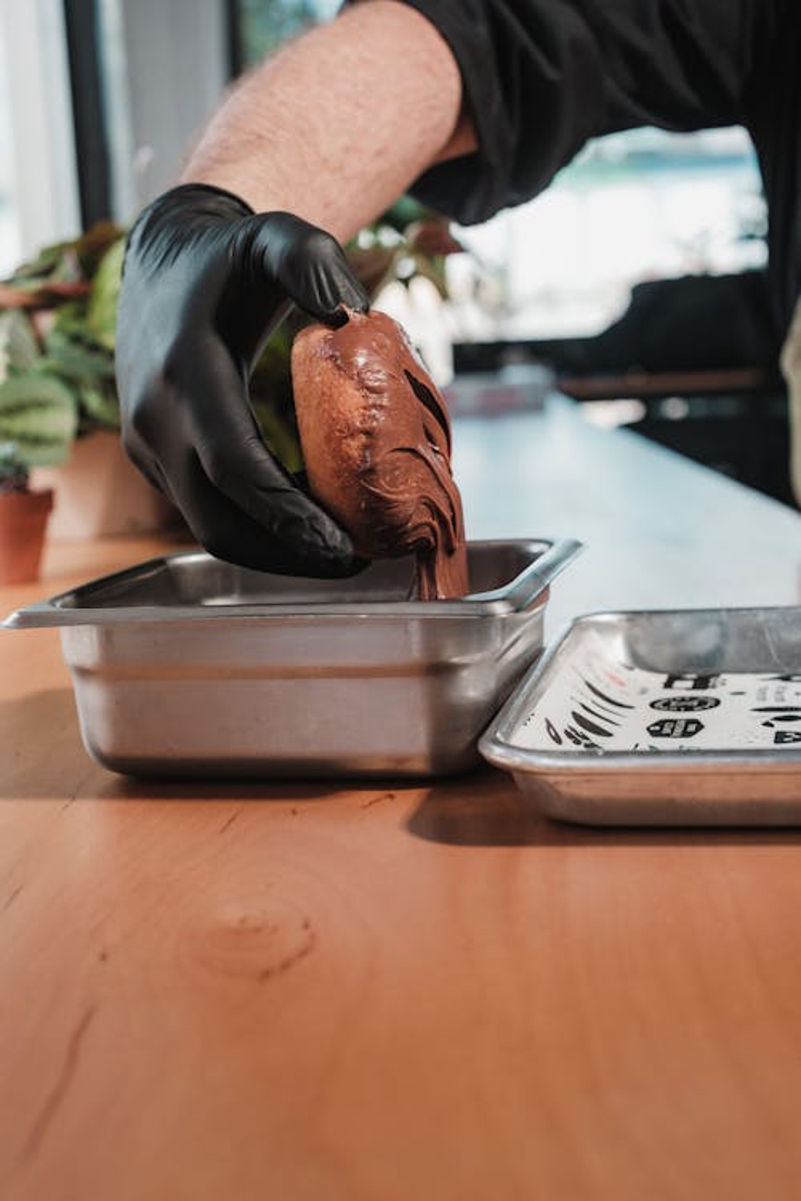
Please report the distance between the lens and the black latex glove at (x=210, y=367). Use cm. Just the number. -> 77.5
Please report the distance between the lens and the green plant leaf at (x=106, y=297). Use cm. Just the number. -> 142.0
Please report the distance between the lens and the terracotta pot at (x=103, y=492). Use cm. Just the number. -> 148.1
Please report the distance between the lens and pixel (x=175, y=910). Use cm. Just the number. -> 63.9
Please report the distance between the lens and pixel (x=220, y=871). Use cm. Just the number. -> 66.5
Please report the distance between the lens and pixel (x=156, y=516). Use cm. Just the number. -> 150.1
